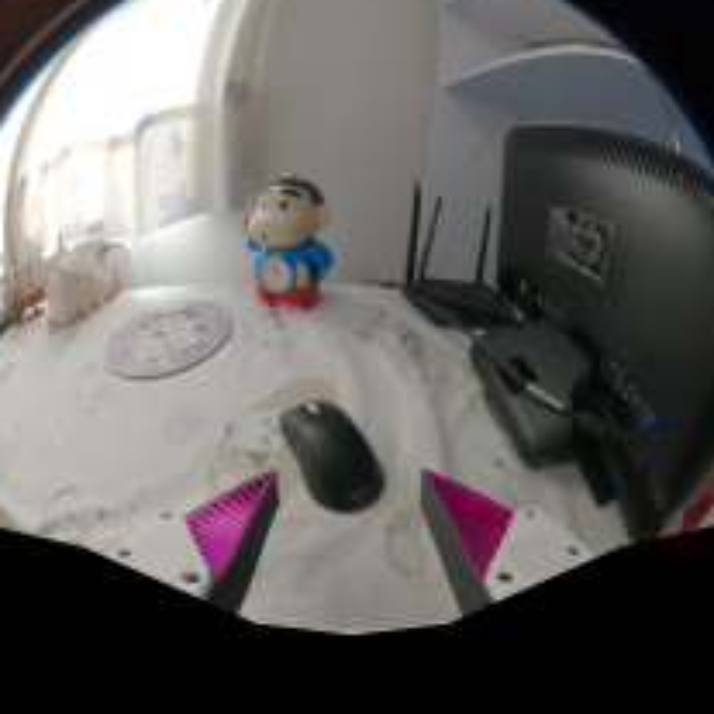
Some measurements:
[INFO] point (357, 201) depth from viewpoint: 73.0 cm
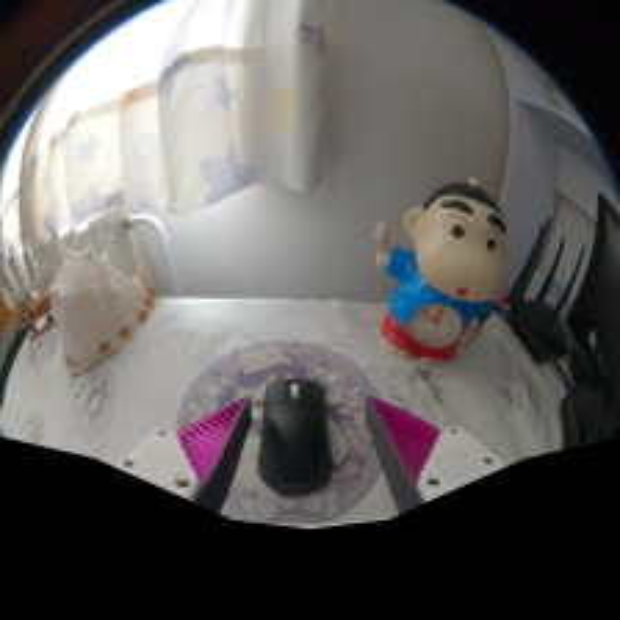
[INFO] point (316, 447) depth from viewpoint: 18.7 cm
